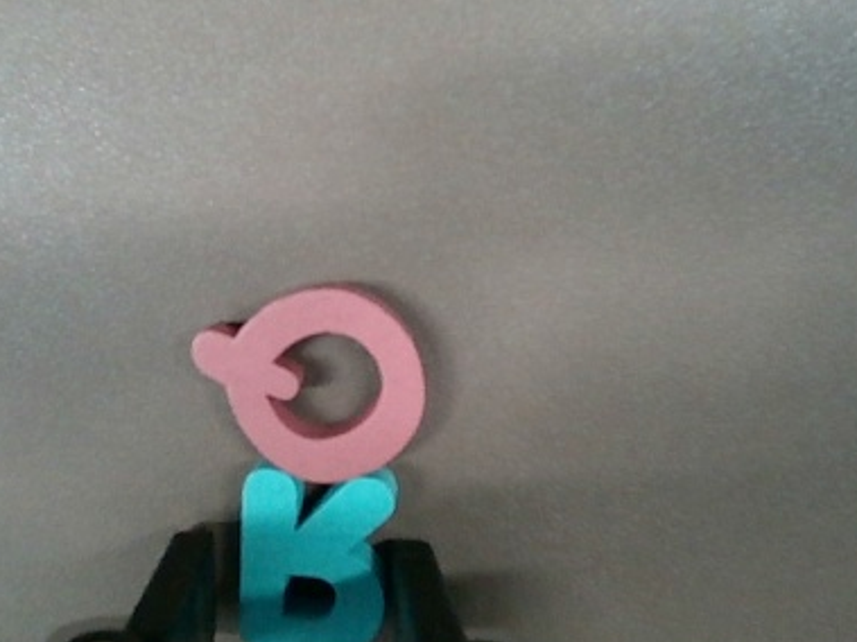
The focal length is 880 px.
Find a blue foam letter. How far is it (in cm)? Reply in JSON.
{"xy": [326, 548], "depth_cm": 14.3}
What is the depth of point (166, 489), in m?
0.153
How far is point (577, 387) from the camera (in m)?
0.143
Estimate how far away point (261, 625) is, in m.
0.147
